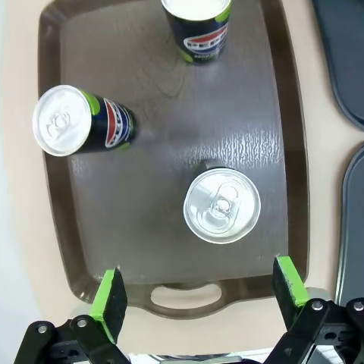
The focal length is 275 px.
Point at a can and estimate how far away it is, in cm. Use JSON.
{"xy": [221, 205], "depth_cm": 17.8}
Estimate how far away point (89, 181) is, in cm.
31.1
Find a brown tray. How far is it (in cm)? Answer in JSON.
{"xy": [164, 136], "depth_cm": 29.6}
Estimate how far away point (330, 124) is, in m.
0.279
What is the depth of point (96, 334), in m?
0.098
